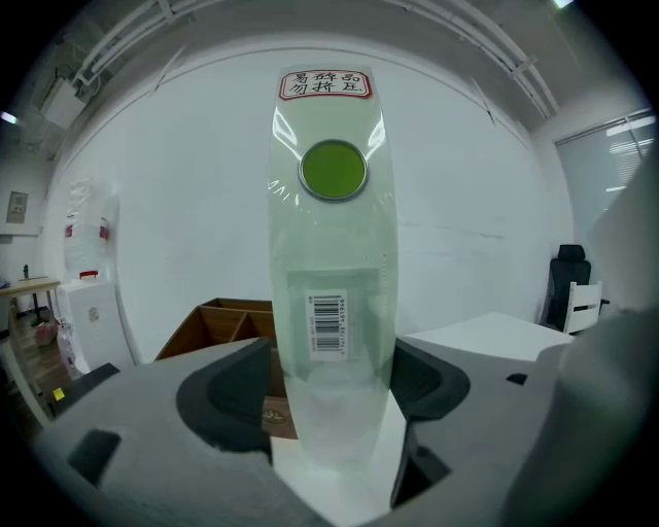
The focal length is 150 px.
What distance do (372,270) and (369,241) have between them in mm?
11

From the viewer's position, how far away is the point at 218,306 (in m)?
0.253

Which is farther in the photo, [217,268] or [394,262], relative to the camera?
[217,268]

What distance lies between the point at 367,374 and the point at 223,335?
247 millimetres

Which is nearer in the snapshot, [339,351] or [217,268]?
[339,351]

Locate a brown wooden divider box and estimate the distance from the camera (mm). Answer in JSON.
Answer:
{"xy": [220, 320], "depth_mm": 208}

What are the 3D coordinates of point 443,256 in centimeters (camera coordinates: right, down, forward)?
(47.3, -2.3, 55.9)

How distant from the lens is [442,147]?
1.767ft

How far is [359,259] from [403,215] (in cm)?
56.2

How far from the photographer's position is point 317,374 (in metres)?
0.063

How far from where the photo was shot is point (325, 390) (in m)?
0.063

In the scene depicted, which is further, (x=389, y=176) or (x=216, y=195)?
(x=216, y=195)

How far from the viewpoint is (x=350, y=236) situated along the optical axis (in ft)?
0.195

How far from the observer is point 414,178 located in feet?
1.727

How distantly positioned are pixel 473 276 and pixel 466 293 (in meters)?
0.091

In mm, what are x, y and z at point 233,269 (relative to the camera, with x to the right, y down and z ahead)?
(-319, 23, 468)

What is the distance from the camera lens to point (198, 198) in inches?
17.19

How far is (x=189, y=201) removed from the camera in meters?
0.433
